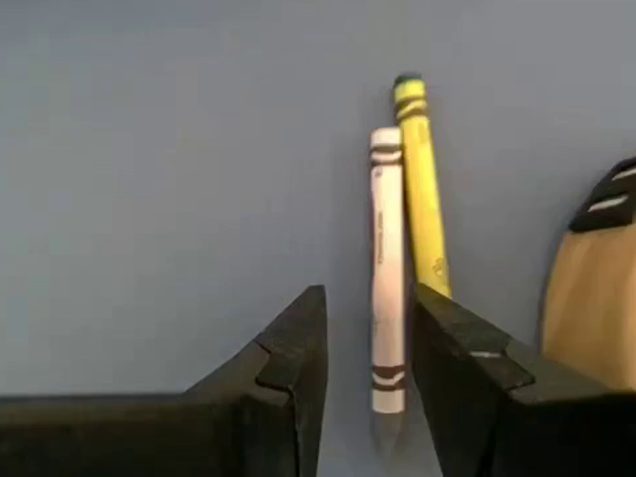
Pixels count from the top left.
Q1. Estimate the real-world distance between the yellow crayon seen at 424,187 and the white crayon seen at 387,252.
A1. 0.021 m

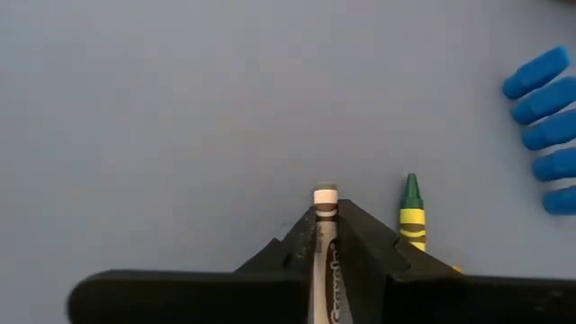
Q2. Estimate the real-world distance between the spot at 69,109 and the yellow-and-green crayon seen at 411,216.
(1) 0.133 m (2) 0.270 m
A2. 1

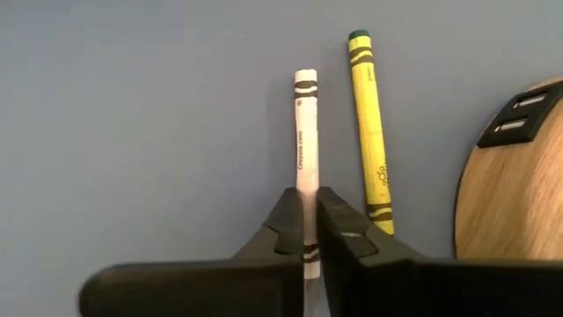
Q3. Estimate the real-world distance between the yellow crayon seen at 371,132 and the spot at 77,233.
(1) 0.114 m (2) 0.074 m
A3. 1

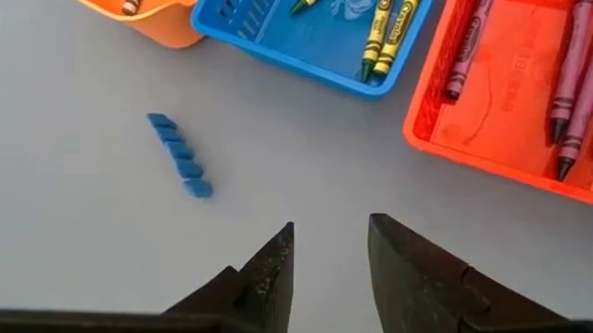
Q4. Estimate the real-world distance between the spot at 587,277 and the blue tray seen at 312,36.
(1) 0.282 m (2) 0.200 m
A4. 2

